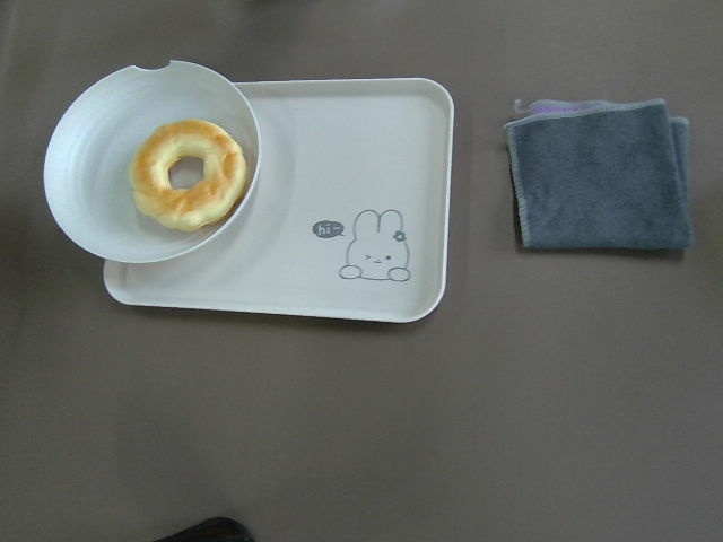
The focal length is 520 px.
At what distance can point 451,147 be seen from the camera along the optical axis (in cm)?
44.4

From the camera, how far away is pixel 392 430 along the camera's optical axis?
40.1 cm

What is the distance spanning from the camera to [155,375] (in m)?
0.450

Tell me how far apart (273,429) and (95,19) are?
0.488 m

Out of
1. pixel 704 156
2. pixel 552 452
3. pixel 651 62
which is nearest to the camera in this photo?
pixel 552 452

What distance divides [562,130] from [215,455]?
38.7 cm

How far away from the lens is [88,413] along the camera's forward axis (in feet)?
1.486

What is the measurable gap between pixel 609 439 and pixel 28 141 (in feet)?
2.005

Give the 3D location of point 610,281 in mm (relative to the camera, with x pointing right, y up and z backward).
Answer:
(189, -9, -399)

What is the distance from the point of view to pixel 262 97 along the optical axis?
0.500m

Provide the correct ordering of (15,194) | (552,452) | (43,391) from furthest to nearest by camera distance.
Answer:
(15,194) > (43,391) > (552,452)

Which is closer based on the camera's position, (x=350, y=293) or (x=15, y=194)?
(x=350, y=293)

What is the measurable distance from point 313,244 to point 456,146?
15.1 cm

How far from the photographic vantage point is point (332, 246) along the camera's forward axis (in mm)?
448

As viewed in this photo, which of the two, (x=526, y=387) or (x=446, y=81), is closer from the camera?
(x=526, y=387)

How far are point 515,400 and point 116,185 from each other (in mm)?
400

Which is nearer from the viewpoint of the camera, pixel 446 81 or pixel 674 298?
pixel 674 298

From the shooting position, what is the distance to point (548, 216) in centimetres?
40.9

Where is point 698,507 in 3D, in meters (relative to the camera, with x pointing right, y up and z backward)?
(0.226, -0.161, -0.349)

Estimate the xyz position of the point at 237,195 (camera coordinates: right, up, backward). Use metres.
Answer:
(-0.110, 0.064, -0.458)

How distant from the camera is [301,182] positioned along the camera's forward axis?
47.0 cm

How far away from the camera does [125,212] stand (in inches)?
18.95

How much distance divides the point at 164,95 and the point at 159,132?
0.195ft
